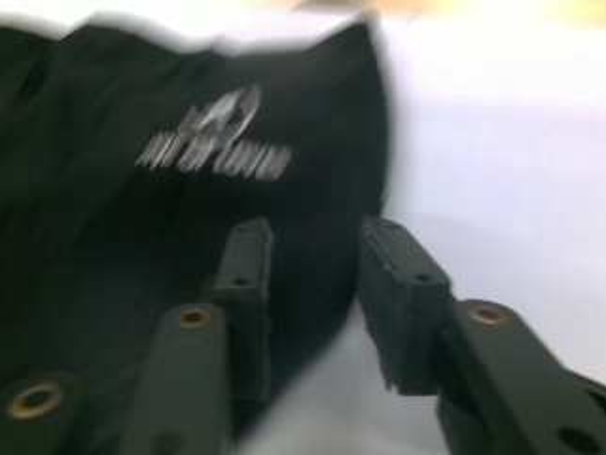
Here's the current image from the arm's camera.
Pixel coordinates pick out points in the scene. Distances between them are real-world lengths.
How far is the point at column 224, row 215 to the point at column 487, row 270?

Between the point at column 224, row 215 and the point at column 487, row 270, the distance is 9.3 cm.

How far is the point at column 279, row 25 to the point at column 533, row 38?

Between the point at column 279, row 25 and the point at column 533, row 38, the distance is 11.1 cm.

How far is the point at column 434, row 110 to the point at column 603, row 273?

Between the point at column 434, row 110 and the point at column 603, row 273, the distance is 7.9 cm.

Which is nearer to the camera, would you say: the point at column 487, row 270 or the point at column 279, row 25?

Checking the point at column 487, row 270 against the point at column 279, row 25, the one with less depth is the point at column 487, row 270.

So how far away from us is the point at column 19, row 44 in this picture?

From the lens, the point at column 19, row 44 is about 23.8 cm away.

